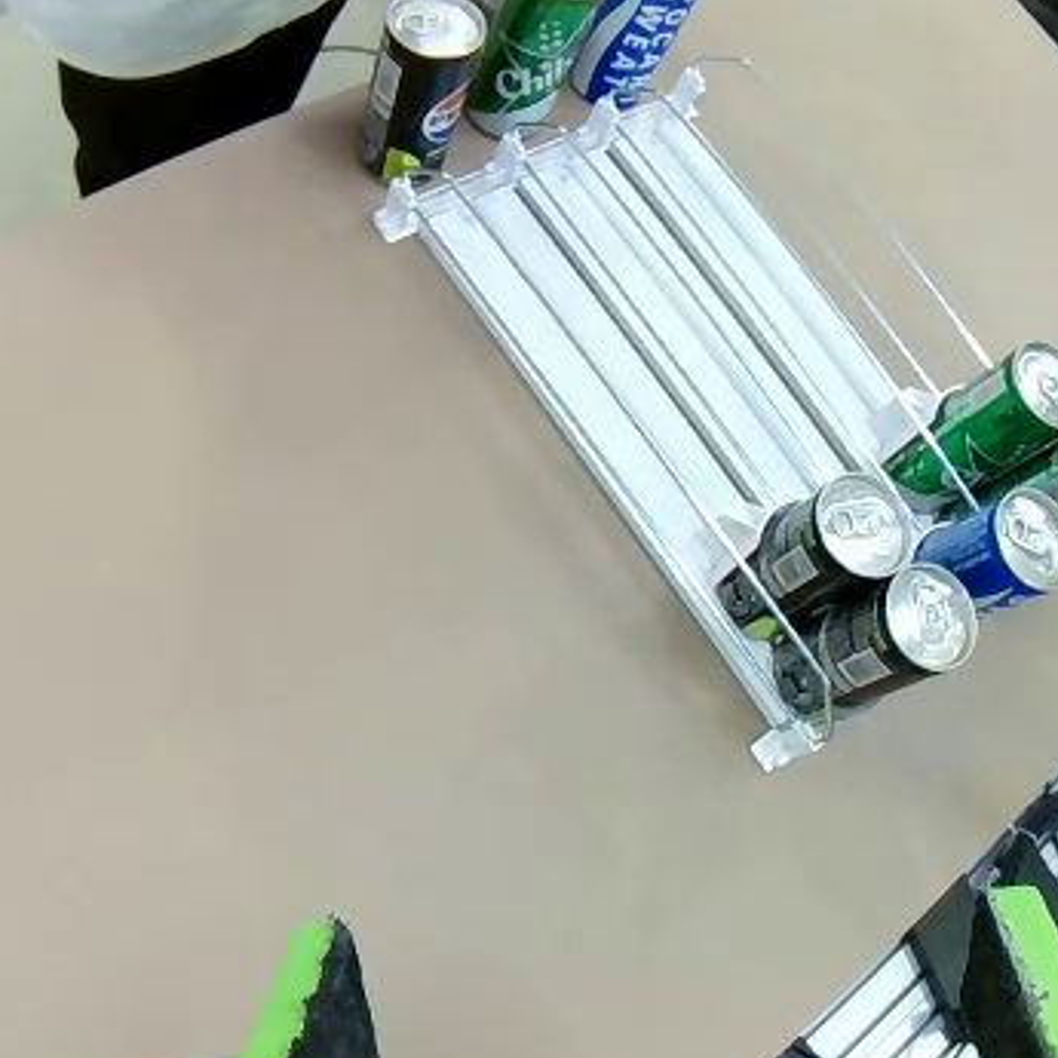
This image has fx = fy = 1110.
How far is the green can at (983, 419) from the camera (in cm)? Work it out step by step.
Actual size ≈ 5.4 cm
Endpoints: (961, 386), (1016, 468)
Size in pixels = √((1016 - 961)² + (468 - 386)²) = 99 px
Depth = focal length · actual size / size in pixels = 1110 · 5.4 / 99 = 60.5 cm
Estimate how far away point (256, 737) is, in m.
0.51
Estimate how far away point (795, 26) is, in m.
0.76
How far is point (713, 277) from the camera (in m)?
0.66
